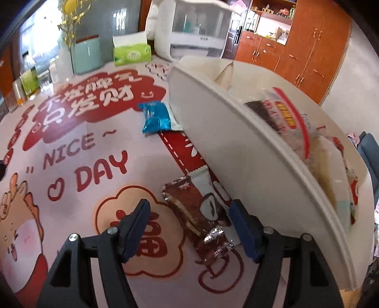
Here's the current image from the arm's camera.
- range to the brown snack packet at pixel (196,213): 4.8 inches
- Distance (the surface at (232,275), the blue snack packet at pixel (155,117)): 7.5 inches
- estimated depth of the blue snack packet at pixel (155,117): 6.7 inches
